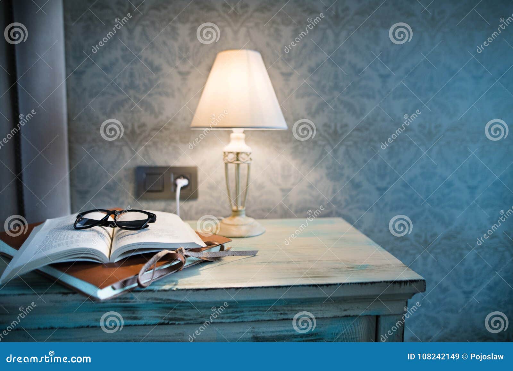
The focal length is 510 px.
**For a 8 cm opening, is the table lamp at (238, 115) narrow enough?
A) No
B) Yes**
A) No

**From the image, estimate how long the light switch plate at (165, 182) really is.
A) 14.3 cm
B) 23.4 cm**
A) 14.3 cm

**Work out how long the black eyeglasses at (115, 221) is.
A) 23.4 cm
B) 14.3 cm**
B) 14.3 cm

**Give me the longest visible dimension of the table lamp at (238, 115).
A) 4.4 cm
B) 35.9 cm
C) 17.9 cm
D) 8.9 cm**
B) 35.9 cm

